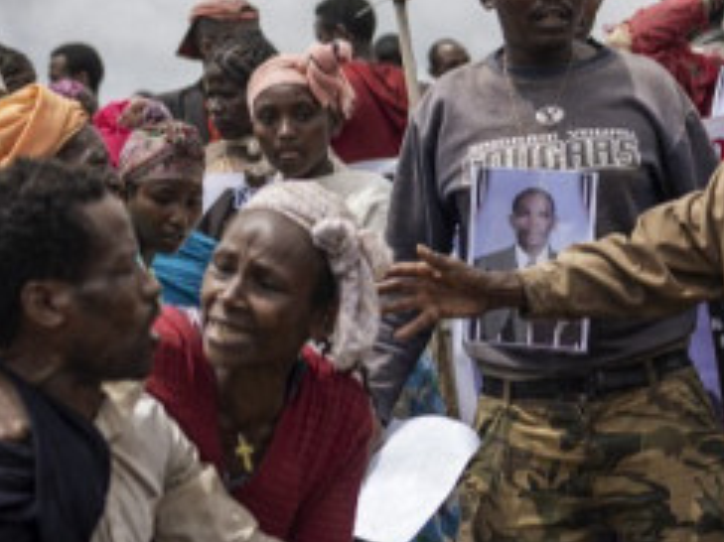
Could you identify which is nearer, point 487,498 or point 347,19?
point 487,498

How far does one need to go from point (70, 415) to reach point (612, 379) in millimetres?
2275

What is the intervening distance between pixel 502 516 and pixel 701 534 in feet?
1.87

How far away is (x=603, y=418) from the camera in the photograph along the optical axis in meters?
4.62

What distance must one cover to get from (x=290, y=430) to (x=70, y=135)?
1772mm

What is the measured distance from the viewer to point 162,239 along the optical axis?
16.2 ft

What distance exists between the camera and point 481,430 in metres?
4.82

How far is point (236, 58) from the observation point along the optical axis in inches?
253

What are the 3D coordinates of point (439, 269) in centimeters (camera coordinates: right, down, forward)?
(20, 0, 424)

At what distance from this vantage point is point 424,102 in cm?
508

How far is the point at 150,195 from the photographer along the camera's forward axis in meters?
4.87

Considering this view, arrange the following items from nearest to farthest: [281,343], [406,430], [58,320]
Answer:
[58,320] → [281,343] → [406,430]

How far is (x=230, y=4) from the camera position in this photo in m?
8.00

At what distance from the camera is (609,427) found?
460 centimetres

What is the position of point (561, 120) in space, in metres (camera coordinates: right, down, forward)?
(0.58, -0.44, 4.84)

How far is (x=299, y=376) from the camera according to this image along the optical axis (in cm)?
348

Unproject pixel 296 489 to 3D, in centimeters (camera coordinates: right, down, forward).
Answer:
(-13, 45, 342)

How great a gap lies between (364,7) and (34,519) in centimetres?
733

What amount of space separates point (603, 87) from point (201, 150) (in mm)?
1190

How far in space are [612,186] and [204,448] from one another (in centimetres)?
186

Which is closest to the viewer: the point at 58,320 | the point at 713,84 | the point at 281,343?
the point at 58,320

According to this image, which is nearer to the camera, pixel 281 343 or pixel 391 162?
pixel 281 343

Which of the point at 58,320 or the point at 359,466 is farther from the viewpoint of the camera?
the point at 359,466
